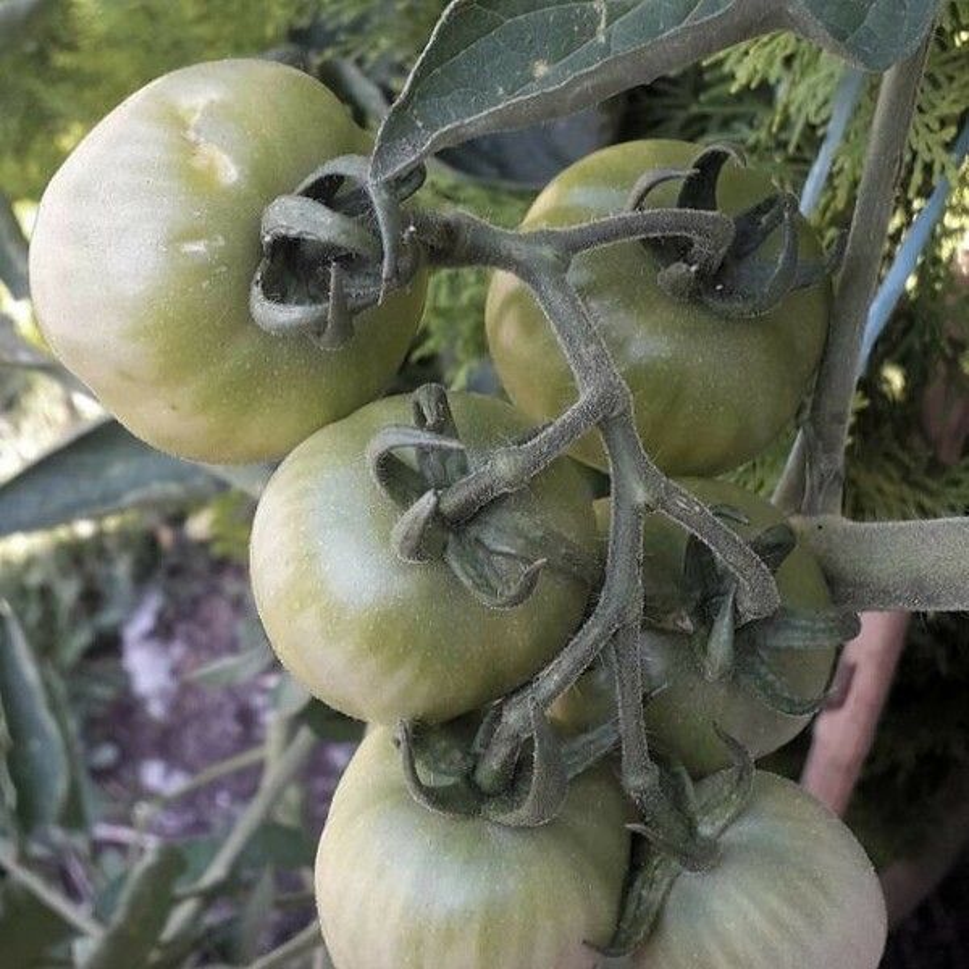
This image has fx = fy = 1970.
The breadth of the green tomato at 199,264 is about 7 cm.
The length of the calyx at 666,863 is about 4 cm.
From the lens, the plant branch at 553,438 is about 30 cm away.
